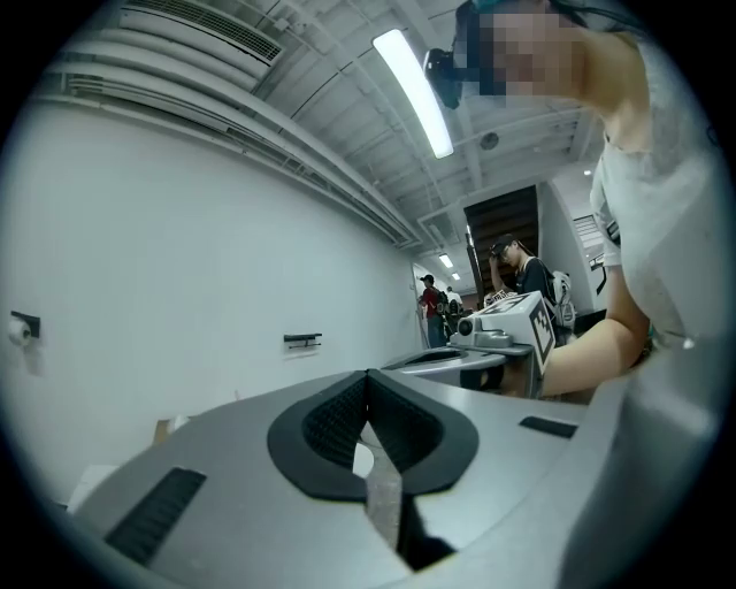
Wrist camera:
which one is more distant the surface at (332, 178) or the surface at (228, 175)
the surface at (332, 178)
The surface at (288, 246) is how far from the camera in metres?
1.27 metres
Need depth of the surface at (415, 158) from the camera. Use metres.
1.60 metres
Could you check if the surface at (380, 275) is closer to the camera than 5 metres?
yes
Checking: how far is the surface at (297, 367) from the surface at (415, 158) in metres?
2.32 metres
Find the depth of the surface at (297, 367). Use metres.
1.13 metres
